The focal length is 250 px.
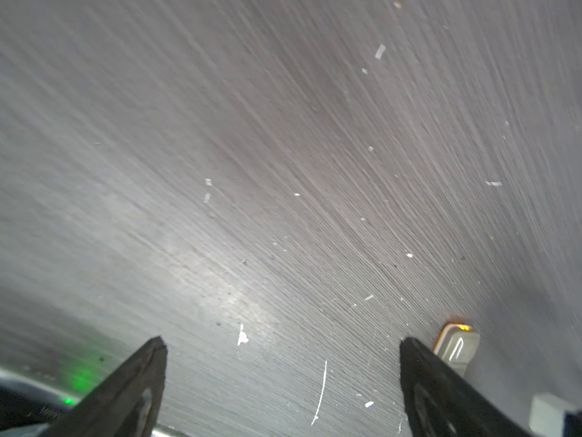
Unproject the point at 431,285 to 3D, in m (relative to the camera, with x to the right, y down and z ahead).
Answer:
(0.153, 0.068, 0.288)

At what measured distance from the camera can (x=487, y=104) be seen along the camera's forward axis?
0.243 m

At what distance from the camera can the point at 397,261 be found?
261 millimetres

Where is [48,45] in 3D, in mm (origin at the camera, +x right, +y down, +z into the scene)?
(-133, -89, 130)

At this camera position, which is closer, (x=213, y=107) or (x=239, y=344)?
(x=213, y=107)

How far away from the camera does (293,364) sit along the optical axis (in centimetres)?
25.4

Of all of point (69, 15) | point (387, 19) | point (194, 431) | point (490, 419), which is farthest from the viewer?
point (194, 431)

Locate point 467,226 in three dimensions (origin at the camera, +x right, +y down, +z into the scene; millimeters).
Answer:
(189, 7, 281)

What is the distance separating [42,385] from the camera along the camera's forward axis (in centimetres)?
17.9

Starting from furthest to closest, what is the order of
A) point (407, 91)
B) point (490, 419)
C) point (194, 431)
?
point (194, 431), point (407, 91), point (490, 419)

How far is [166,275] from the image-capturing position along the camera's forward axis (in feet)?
0.614

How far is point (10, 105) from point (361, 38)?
0.736ft

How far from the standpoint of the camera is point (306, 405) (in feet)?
0.907

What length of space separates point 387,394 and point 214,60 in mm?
371

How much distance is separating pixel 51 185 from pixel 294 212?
161 millimetres

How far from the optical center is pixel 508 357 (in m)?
0.389

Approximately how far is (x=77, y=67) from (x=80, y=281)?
0.127 metres

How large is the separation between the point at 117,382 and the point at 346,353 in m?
0.249

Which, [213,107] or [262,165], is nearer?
[213,107]

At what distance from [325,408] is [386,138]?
27.1cm

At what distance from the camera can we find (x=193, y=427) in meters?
0.235

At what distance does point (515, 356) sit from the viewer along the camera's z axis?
394 mm
